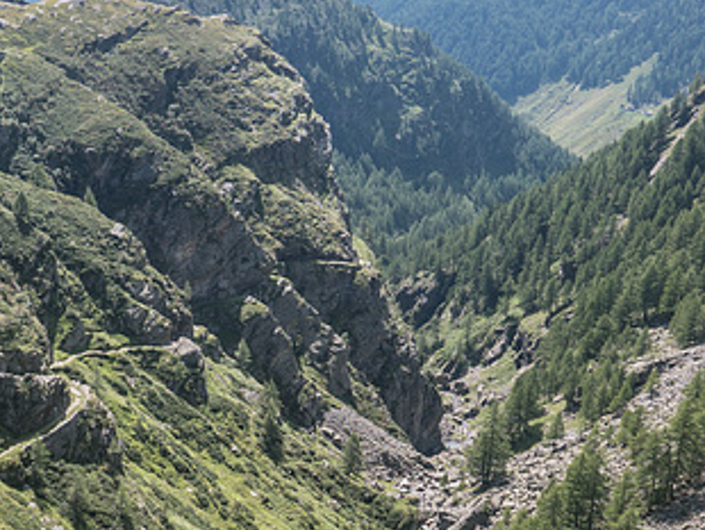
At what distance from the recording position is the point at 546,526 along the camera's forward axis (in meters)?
82.7

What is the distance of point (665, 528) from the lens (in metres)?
83.1

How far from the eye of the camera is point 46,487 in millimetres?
72092

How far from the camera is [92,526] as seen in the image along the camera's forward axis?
72.3 metres

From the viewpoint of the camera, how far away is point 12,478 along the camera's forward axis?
6953 cm

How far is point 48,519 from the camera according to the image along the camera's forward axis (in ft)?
222
